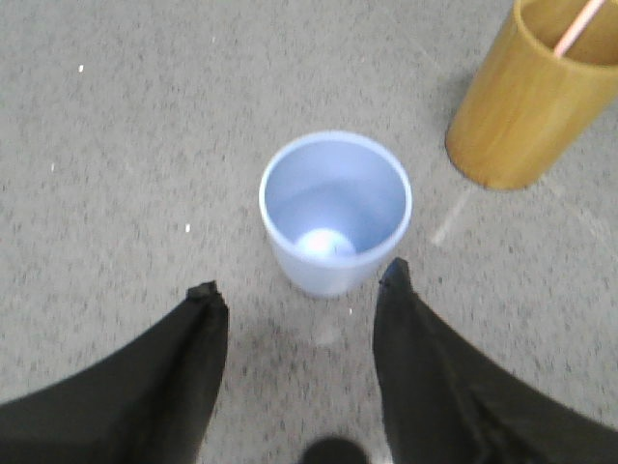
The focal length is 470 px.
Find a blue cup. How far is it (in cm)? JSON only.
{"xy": [335, 209], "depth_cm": 31.8}
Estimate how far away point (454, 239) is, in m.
0.347
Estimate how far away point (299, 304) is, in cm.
32.2
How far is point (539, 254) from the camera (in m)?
0.343
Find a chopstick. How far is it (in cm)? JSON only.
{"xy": [579, 23], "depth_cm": 29.2}
